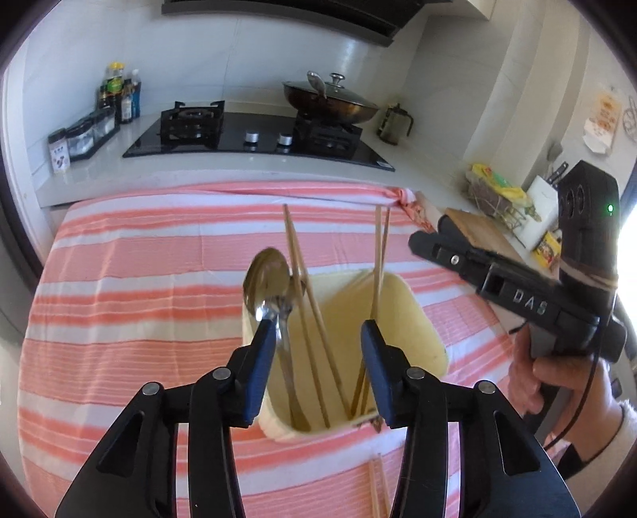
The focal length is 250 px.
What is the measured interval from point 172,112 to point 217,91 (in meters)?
0.320

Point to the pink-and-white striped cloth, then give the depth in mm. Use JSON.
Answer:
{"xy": [139, 287], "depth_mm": 279}

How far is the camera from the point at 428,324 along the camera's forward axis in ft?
0.689

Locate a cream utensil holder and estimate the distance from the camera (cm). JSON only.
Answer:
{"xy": [402, 314], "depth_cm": 23.4}

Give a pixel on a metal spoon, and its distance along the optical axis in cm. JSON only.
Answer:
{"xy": [266, 279], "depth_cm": 16.3}

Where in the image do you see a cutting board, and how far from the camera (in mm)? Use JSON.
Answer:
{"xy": [482, 231], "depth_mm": 532}

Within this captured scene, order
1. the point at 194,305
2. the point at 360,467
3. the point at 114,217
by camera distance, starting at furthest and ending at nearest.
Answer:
the point at 114,217 > the point at 194,305 > the point at 360,467

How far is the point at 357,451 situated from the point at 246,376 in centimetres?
22.9

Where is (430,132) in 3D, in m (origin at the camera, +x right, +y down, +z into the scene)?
(0.456, -0.524, 0.808)

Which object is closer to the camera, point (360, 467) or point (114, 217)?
point (360, 467)

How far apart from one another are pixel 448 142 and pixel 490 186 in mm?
233

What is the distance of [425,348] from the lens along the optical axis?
0.205m

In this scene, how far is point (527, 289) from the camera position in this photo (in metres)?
0.093

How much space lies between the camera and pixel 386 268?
439 mm

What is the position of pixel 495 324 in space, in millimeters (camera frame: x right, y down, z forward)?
(373, 126, 401)

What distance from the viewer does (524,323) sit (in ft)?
1.132

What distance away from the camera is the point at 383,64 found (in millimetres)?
794

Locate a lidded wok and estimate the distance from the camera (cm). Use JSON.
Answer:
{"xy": [330, 104], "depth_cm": 56.4}

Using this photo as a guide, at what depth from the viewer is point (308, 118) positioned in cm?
67.2

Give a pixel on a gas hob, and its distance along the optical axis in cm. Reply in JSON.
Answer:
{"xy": [254, 135], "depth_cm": 53.9}

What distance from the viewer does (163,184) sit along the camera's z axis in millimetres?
406

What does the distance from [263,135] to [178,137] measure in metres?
0.244

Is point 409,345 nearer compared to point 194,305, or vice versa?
point 409,345
